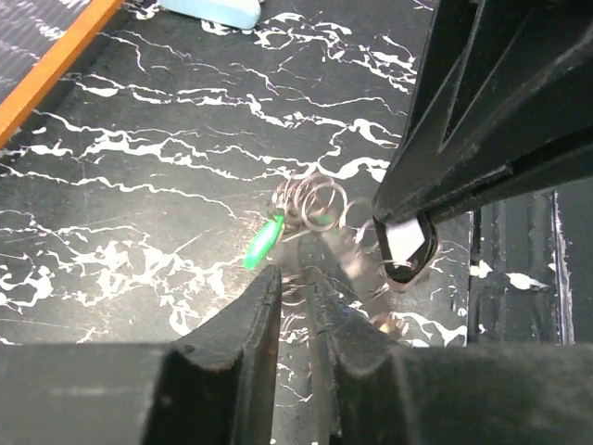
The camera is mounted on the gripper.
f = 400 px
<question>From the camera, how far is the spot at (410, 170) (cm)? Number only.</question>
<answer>13</answer>
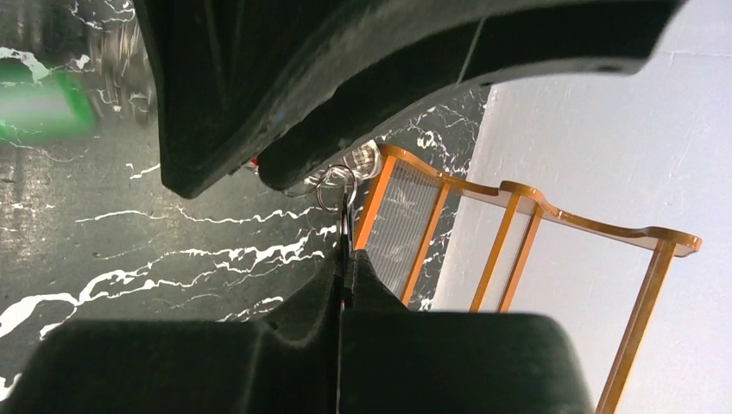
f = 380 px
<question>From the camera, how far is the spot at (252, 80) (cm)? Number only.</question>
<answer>8</answer>
